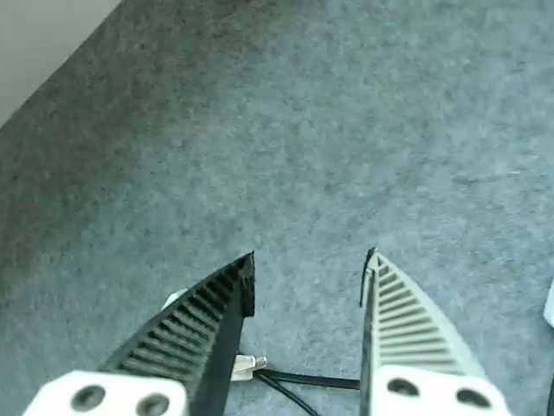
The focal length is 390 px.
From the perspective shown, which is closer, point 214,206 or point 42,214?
point 214,206

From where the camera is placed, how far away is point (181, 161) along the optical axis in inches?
10.70

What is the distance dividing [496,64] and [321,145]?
3.97 inches

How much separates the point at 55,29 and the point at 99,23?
0.101ft

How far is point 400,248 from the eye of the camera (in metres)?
0.224

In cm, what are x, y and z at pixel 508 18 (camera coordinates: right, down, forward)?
(12.2, -10.0, 20.7)

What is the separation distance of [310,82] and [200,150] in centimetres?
8.5

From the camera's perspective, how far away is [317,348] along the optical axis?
0.791 feet

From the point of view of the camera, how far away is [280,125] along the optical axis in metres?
0.248

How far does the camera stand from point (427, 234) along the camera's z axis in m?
0.220

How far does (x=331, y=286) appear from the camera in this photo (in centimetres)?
23.7

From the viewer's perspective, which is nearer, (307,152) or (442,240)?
(442,240)

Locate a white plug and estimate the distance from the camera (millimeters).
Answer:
(247, 366), 252 millimeters

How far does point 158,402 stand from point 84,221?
0.856 feet

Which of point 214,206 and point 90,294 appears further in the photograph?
point 90,294

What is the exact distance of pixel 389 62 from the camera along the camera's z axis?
0.227 metres

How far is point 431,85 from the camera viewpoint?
0.720 feet

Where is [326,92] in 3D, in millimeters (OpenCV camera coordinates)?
(30, -70, 239)
